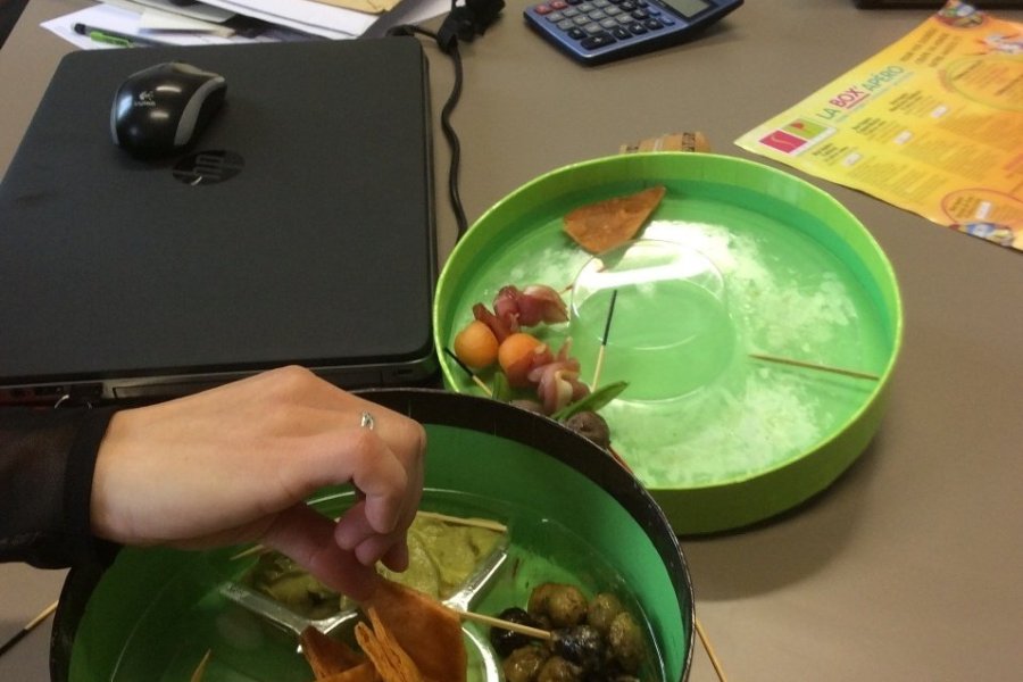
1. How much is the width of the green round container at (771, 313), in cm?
I'd estimate 32.9 centimeters.
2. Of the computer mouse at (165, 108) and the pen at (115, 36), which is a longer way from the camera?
The farther one is the pen.
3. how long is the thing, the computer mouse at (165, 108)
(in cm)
Estimated 10.4 centimeters.
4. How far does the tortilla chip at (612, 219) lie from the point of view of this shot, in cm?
Close to 116.8 centimeters.
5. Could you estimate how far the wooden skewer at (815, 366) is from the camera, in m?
I'd say 1.038 meters.
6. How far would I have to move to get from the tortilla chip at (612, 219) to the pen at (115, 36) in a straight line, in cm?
Somewhere around 58.9 centimeters.
